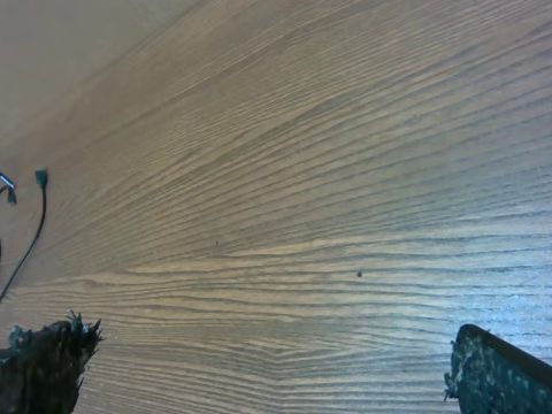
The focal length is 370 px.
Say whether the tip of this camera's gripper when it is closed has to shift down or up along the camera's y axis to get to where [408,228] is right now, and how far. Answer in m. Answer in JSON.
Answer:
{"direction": "up", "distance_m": 0.021}

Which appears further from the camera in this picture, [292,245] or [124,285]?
[124,285]

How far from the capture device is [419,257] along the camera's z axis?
0.221 metres

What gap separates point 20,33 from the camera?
0.590 metres

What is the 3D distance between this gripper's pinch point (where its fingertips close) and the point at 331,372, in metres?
0.151

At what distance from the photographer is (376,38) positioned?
0.302m

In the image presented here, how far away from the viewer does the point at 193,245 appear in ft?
1.113

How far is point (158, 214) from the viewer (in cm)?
39.0

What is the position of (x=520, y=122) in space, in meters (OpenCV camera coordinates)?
(0.141, -0.049, 0.215)

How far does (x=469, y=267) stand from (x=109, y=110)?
534 millimetres

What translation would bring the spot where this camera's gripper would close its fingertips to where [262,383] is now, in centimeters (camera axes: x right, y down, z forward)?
(-0.8, 8.4, 15.5)

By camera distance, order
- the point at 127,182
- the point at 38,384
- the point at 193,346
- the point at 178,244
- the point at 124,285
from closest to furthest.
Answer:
1. the point at 38,384
2. the point at 193,346
3. the point at 178,244
4. the point at 124,285
5. the point at 127,182

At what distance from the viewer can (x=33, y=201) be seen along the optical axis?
23.85 inches

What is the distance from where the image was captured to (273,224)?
29.4 cm

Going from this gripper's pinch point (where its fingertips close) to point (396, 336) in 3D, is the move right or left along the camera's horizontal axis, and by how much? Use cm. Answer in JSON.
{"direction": "right", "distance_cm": 6.9}

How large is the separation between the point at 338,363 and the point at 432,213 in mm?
107

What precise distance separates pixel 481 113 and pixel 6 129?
97.3 centimetres

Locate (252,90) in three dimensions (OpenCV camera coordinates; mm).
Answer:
(-24, -117, 373)

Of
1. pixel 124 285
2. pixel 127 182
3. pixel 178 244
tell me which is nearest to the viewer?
pixel 178 244

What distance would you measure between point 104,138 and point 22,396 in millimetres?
526

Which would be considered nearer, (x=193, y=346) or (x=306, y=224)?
(x=306, y=224)

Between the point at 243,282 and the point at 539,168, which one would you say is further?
the point at 243,282

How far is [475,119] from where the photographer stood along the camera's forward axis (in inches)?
9.10

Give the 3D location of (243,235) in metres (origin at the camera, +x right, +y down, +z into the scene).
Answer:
(-0.027, 0.023, 0.309)

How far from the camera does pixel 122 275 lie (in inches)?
15.27

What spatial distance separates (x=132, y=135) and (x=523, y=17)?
0.428 metres

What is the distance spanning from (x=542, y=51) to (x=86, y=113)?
616 mm
